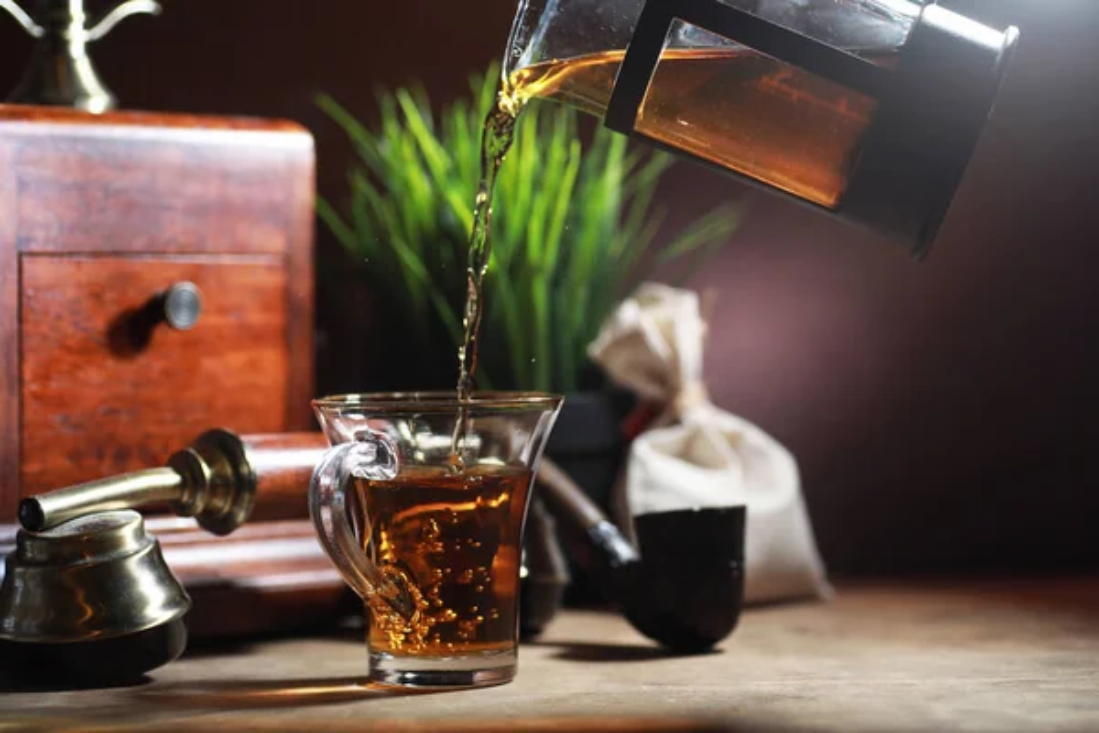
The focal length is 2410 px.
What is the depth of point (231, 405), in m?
0.934
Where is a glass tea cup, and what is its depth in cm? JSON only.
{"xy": [431, 525], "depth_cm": 79.7}
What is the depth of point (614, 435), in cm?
103.2
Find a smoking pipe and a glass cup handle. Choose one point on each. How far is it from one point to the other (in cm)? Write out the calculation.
Smoking pipe: pixel (662, 565), depth ≈ 87.7 cm
Glass cup handle: pixel (339, 525), depth ≈ 78.5 cm
Difference in the image plane ≈ 11.1 cm
Depth difference = 87.7 - 78.5 = 9.2 cm
Total distance = √(difference in the image plane² + depth difference²) = √(11.1² + 9.2²) = 14.4 cm
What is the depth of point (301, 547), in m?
0.938
